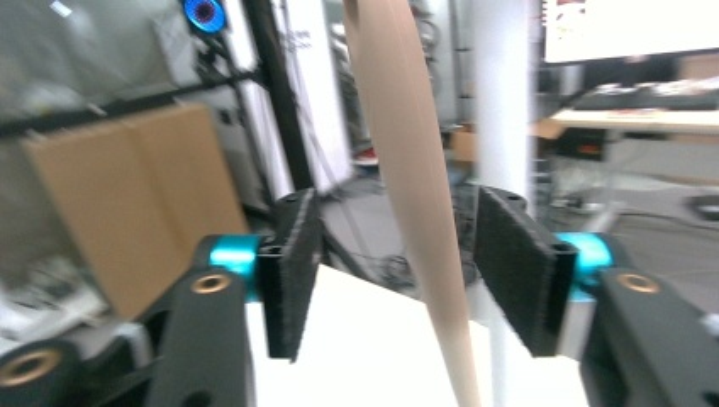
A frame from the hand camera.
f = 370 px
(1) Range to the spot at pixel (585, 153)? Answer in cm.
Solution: 225.5
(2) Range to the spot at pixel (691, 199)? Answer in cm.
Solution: 179.8
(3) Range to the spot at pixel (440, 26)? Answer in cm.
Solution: 309.5
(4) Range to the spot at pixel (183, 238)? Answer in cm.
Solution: 189.3
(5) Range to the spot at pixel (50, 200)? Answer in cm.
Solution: 197.3
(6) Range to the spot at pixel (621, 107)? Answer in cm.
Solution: 168.2
